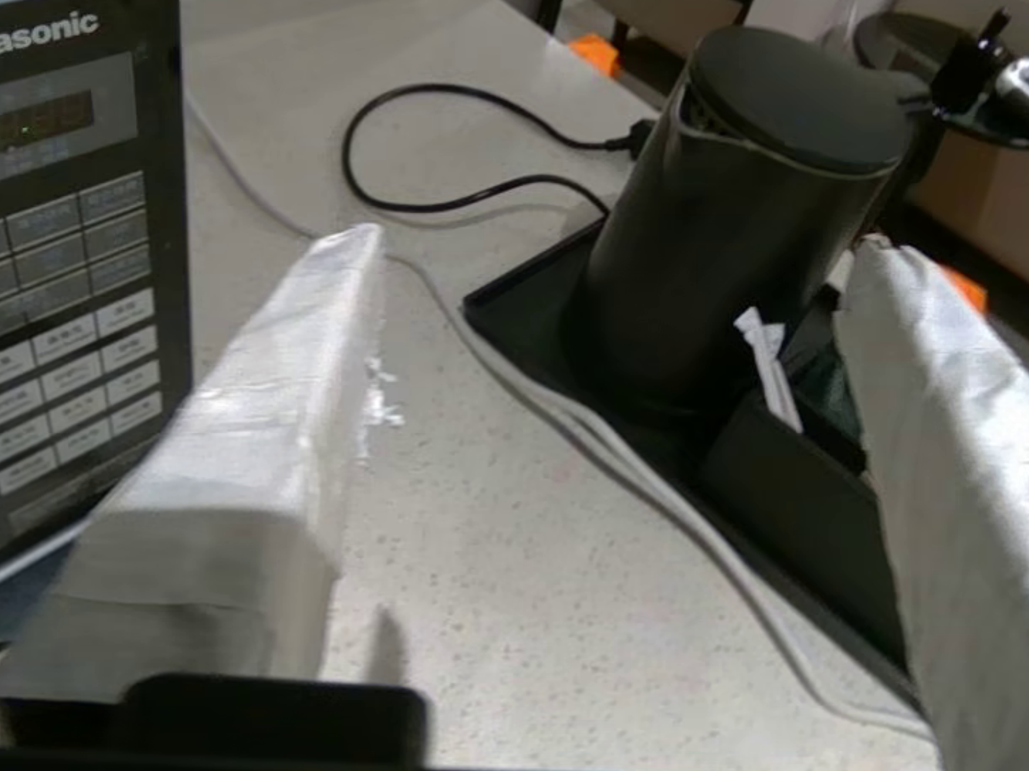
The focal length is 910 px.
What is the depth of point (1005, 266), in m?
1.824
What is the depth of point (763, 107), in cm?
43.1
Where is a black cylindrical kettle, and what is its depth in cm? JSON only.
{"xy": [779, 142], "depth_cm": 41.7}
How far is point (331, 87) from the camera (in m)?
0.735
